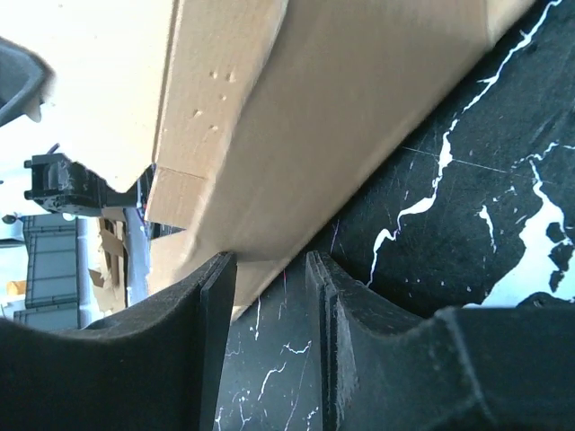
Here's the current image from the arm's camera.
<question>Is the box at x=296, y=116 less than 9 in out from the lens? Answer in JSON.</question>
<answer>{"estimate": true}</answer>
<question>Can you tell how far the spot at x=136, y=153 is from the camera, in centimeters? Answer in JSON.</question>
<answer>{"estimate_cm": 22.5}</answer>
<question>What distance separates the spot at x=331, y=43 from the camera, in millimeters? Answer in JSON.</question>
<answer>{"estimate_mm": 84}</answer>
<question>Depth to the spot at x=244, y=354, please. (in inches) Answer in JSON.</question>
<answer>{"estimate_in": 9.3}</answer>
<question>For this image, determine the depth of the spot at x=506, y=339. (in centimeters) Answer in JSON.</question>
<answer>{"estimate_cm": 3.3}</answer>
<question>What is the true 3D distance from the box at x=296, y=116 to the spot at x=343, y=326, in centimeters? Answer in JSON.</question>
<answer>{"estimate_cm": 5.9}</answer>
